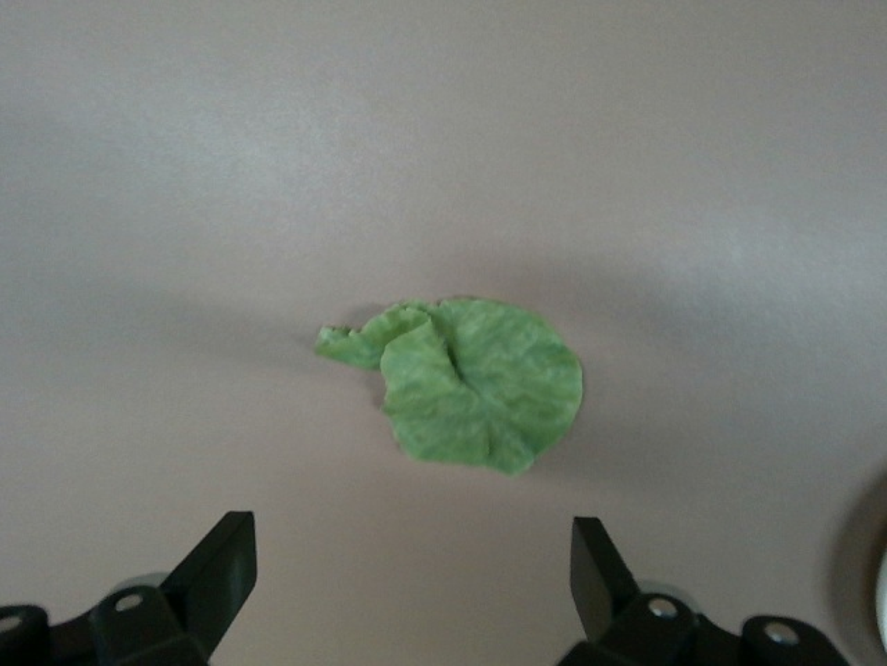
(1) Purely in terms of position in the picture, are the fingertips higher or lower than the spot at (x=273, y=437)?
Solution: Lower.
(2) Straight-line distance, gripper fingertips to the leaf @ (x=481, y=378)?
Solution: 15.3 cm.
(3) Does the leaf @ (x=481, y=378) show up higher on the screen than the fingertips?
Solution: Yes.
